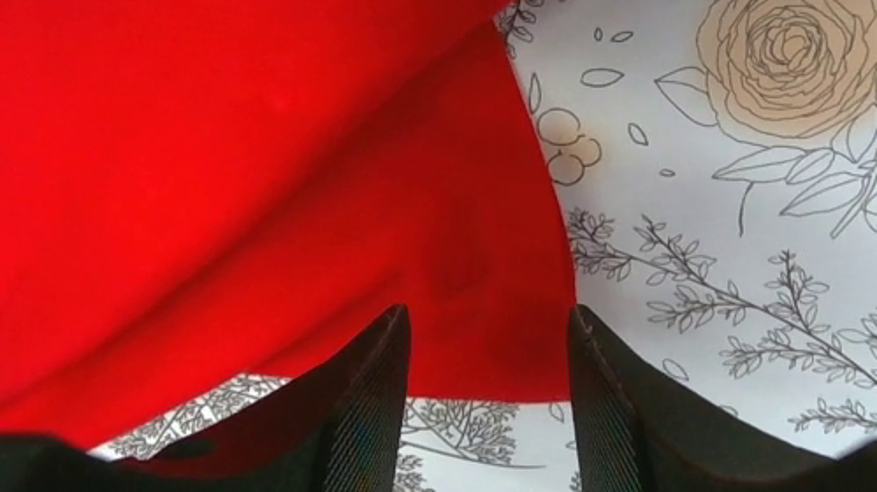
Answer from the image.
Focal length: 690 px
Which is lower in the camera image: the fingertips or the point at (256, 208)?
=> the fingertips
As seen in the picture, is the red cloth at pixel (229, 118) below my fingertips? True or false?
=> false
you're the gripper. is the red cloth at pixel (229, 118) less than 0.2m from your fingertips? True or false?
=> true
